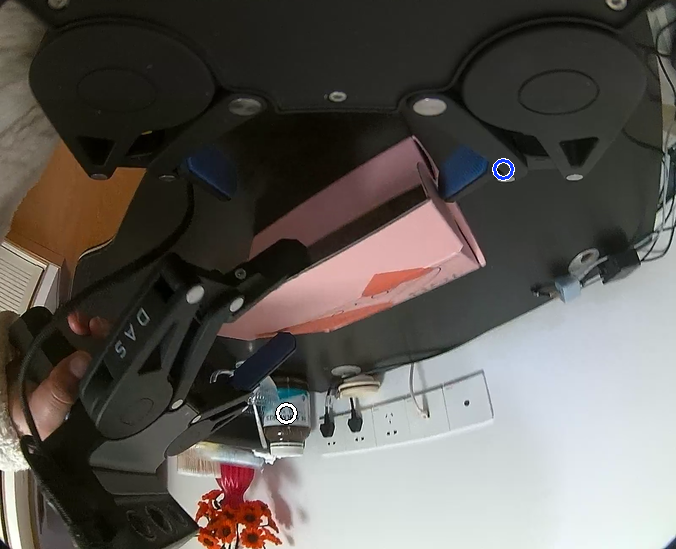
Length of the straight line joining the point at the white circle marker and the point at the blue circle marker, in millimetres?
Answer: ~579 millimetres
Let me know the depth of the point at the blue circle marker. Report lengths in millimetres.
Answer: Roughly 89 millimetres.
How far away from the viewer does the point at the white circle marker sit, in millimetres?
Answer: 560 millimetres from the camera.
